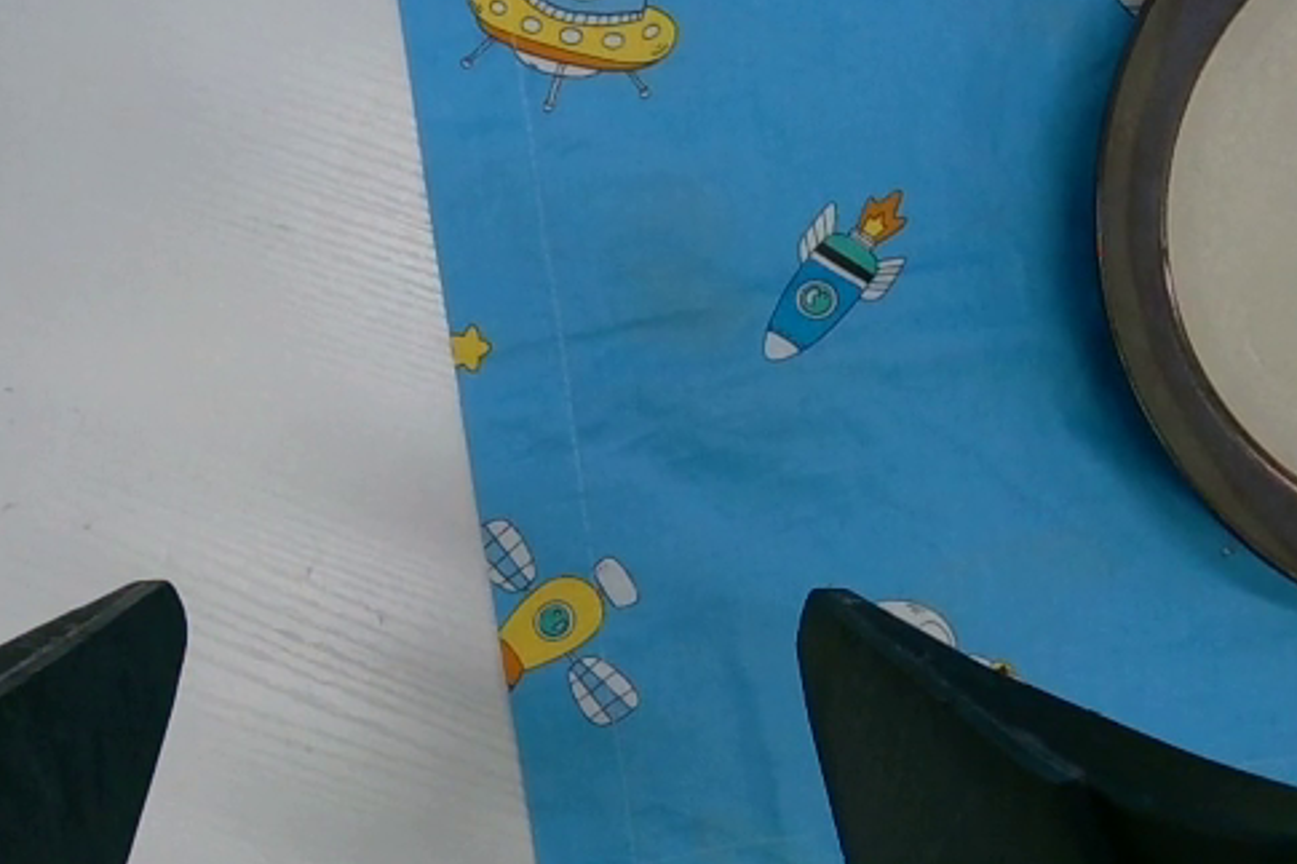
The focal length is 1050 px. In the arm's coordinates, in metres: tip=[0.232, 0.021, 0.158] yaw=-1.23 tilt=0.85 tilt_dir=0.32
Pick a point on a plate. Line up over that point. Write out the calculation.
Plate: at (1263, 284)
Going straight down, the gripper lands at: (498, 529)
Offset right in the image ≈ 0.210 m
Offset up in the image ≈ 0.069 m
Image right, in the arm's axes = (cos(yaw), sin(yaw)) = (cos(-1.23), sin(-1.23)) = (0.334, -0.942)
Image up, in the arm's axes = (-sin(yaw), cos(yaw)) = (0.942, 0.334)
Move = offset right · image right + offset up · image up = 0.210 · (0.334, -0.942) + 0.069 · (0.942, 0.334) = (0.135, -0.175) m
Target = tip + move = (0.232, 0.021) + (0.135, -0.175) = (0.367, -0.154) m
Length of the move = √(0.135² + (-0.175)²) = 0.221 m
Lined up already (within 0.02 m)? 0.221 ≥ 0.02, so no
